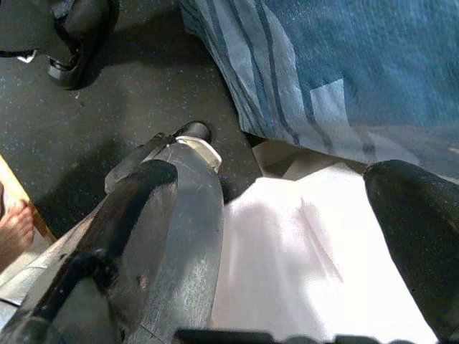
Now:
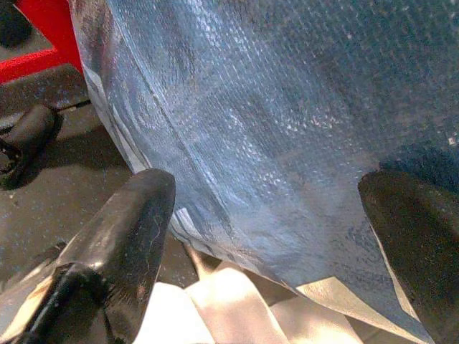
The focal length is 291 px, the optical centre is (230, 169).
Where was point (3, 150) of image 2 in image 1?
[65, 41]
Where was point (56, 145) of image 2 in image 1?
[114, 38]
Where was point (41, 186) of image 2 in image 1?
[104, 86]
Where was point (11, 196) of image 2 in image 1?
[76, 97]
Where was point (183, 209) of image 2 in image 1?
[331, 84]
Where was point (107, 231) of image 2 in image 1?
on the gripper
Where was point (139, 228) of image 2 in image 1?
on the gripper
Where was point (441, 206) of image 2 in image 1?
on the gripper
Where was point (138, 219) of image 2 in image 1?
on the gripper
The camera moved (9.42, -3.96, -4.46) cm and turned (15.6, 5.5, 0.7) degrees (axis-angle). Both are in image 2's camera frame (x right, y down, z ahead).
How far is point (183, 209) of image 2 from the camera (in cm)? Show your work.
Match in image 1: (331, 84)
Lens distortion: small
With the camera's turn undone = (331, 84) rotated by (-15.6, -5.5, -0.7) degrees = (297, 166)
Parallax in x = 297 - 183 = 114 px
Pixels from centre = 297 - 230 = 67 px
Depth = (focal length × move right - pixels from centre × move ahead) / parallax = (291 × 9.42 - 67 × (-4.46)) / 114 = (2741.22 - (-298.82)) / 114 = 3040.04 / 114 = 26.7 cm
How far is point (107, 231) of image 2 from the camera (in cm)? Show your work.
Match in image 1: it moves with the camera, so can't triangulate
Depth ≈ 6.1 cm
